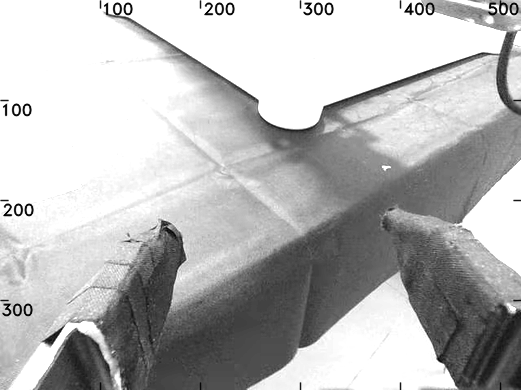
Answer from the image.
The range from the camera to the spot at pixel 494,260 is 3 inches.
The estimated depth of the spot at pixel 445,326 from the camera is 3 inches.
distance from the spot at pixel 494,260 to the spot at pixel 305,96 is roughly 7 inches
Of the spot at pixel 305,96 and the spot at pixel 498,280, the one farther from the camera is the spot at pixel 305,96.
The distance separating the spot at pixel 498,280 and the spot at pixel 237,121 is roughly 8 inches.
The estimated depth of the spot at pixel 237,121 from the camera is 10 inches.
